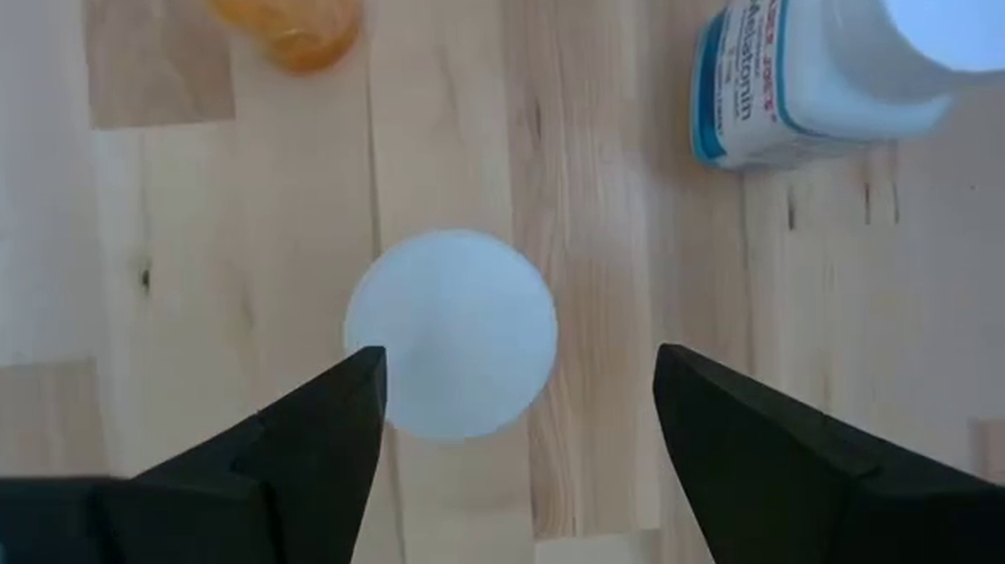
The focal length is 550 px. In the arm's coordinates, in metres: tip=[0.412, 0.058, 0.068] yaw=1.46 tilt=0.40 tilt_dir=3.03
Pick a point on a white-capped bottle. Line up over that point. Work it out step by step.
White-capped bottle: at (451, 331)
Where the gripper would land: (523, 367)
Error right in the picture ≈ -0.015 m
Error up in the picture ≈ 0.007 m
Picture right, in the arm's axes = (cos(yaw), sin(yaw)) = (cos(1.46), sin(1.46)) = (0.111, 0.994)
Picture up, in the arm's axes = (-sin(yaw), cos(yaw)) = (-0.994, 0.111)
Move = error right × picture right + error up × picture up = -0.015 × (0.111, 0.994) + 0.007 × (-0.994, 0.111) = (-0.009, -0.014) m
Goal = tip + move = (0.412, 0.058) + (-0.009, -0.014) = (0.403, 0.044) m
Distance to move = √((-0.009)² + (-0.014)²) = 0.017 m
Already lined up (within 0.02 m)? 0.017 < 0.02, so yes
